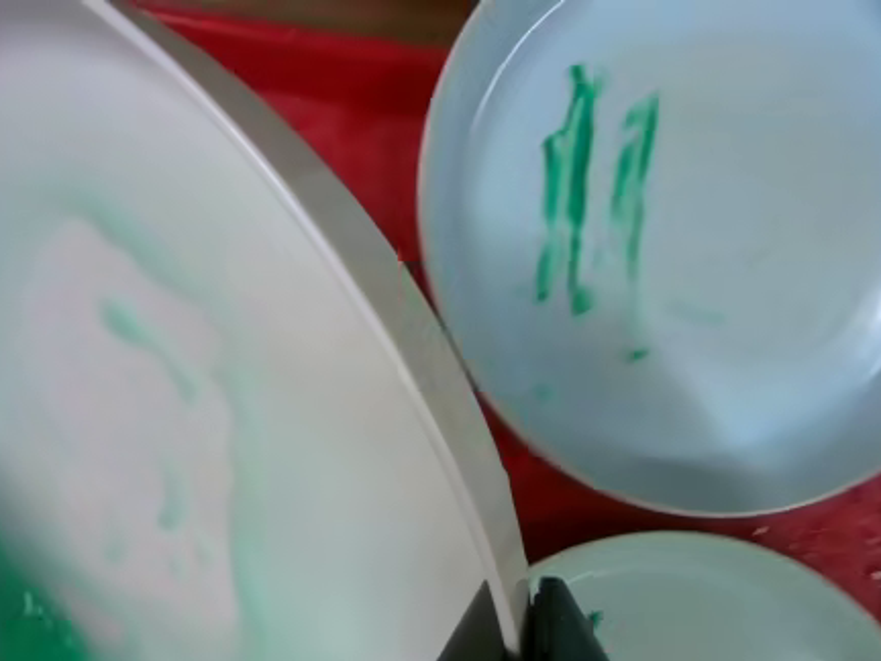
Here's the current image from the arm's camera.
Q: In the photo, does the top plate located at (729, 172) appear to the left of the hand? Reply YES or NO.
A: NO
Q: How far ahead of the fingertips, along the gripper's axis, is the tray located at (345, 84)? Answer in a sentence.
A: The gripper's remaining advance to be level with the tray located at (345, 84) is 0.154 m.
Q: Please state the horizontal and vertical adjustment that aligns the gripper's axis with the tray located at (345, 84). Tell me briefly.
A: Shift 0.057 m to the left and 0.065 m up.
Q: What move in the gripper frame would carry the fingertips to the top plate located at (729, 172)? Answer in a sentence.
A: Shift 0.065 m to the right, 0.039 m up and 0.147 m forward.
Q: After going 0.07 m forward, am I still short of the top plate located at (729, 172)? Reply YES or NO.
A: YES
